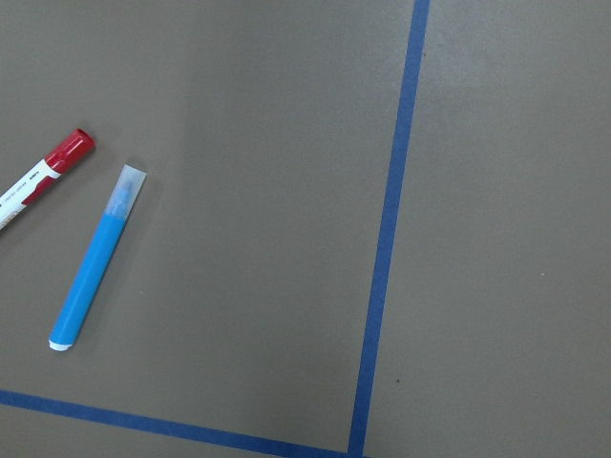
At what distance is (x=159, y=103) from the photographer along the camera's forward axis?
1.000 feet

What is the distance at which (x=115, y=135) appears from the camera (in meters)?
0.307

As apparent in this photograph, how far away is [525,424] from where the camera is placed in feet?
0.914

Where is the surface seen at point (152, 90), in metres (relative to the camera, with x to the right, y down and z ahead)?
(-0.106, -0.095, 0.305)

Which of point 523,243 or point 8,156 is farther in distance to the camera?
point 8,156

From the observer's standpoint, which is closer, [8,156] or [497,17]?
[497,17]

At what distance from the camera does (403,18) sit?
11.52 inches

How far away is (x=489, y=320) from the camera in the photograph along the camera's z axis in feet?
0.927

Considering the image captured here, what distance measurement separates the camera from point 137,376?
0.984 feet

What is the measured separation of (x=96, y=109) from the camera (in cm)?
30.9

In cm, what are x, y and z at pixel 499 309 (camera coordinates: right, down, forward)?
(12.4, 5.3, 28.2)

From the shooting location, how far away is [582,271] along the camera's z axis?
27.9cm

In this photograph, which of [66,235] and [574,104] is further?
[66,235]

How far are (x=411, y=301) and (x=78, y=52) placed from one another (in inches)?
11.36

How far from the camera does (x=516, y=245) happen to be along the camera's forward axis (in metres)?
0.283

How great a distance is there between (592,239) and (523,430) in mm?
129

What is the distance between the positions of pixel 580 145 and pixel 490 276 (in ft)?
0.334

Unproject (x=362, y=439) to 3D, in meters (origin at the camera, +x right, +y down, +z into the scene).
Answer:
(0.037, 0.138, 0.287)

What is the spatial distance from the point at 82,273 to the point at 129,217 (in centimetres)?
4.8

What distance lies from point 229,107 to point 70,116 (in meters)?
0.115

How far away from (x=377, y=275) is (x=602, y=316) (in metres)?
0.143
